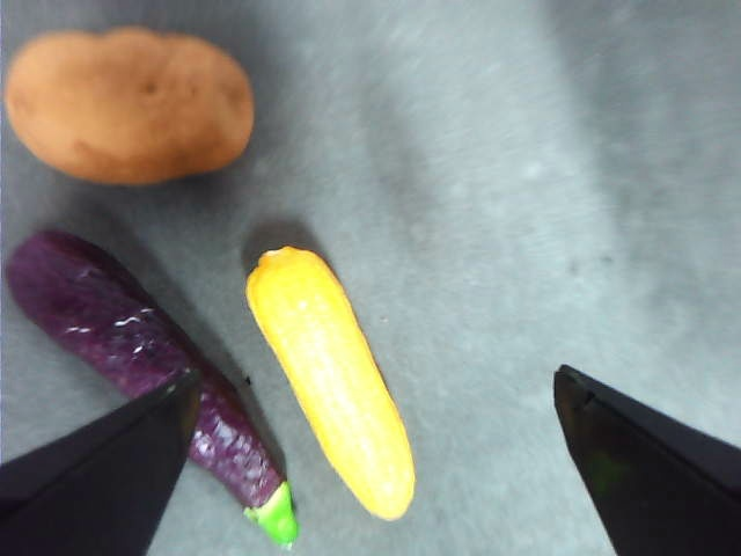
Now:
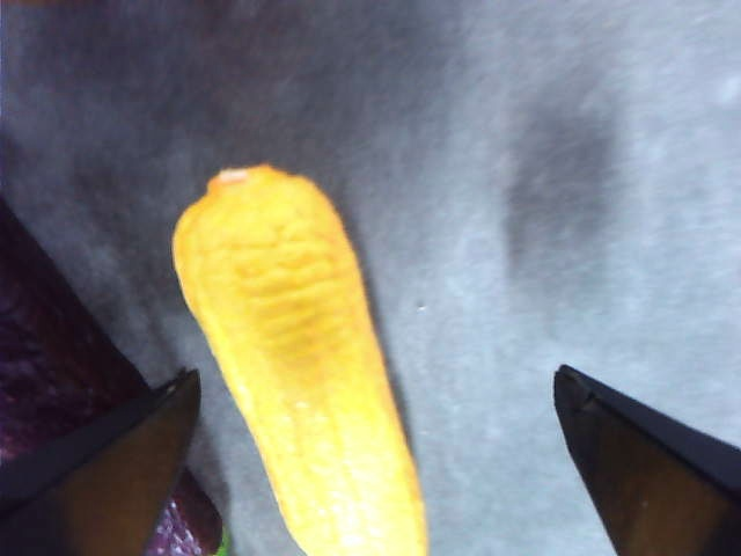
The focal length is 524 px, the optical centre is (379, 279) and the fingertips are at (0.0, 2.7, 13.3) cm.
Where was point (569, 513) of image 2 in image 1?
[502, 443]
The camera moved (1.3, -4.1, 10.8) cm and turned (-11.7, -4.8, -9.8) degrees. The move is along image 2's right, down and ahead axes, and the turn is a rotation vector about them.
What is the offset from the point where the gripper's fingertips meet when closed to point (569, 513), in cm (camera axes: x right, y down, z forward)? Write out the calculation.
In image 1: (502, 443)
Lens distortion: small
With the camera's turn undone = (502, 443) rotated by (11.7, 4.8, 9.8) degrees = (522, 355)
Parallax in y = 355 - 513 = -158 px
Pixels from centre = 355 - 279 = 76 px
Depth = (focal length * move down - pixels from centre * move ahead) / parallax = (524 * (-4.1) - 76 * 10.8) / (-158) = (-2148.4 - 820.8) / (-158) = -2969.2 / (-158) = 18.8 cm
Right of the camera: about 6.7 cm
Down from the camera: about 8.3 cm
Offset = (right, down, depth) - fingertips = (6.7, 8.3, 18.8) - (0.0, 2.7, 13.3) = (6.7, 5.6, 5.5) cm
Between the fingers? no
